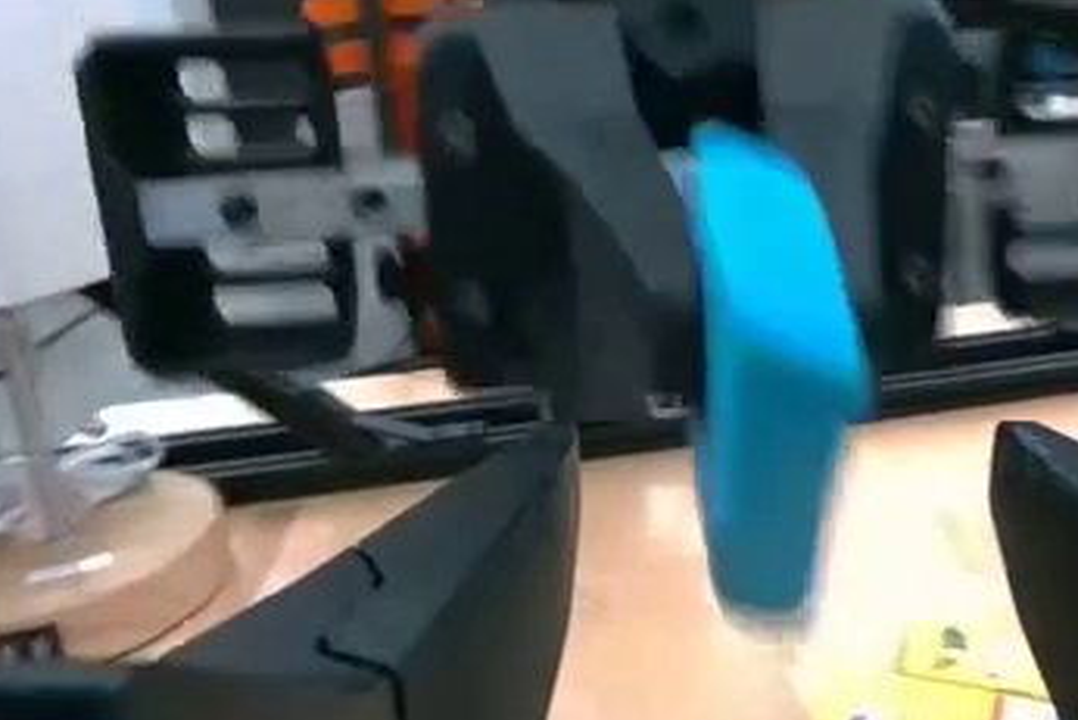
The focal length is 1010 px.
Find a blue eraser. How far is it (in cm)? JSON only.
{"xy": [789, 397], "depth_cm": 7.8}
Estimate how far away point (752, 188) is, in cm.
8.9
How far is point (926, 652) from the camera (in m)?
0.392
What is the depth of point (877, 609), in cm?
43.7
